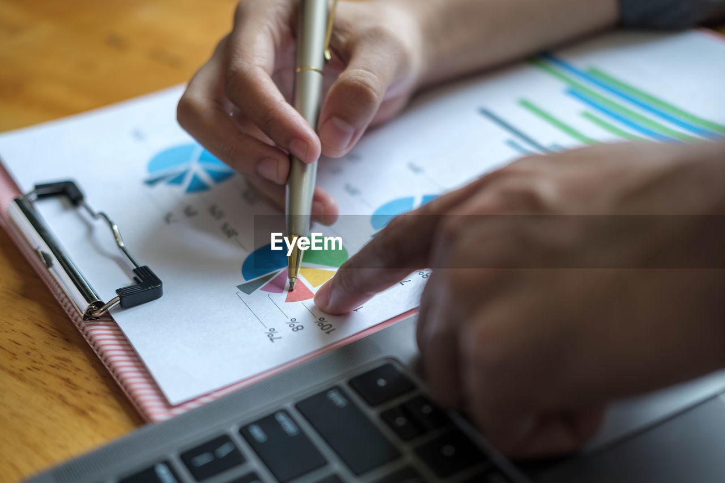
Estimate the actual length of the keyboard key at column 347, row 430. 3.1 cm
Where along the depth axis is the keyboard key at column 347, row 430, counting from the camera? 29.2 cm
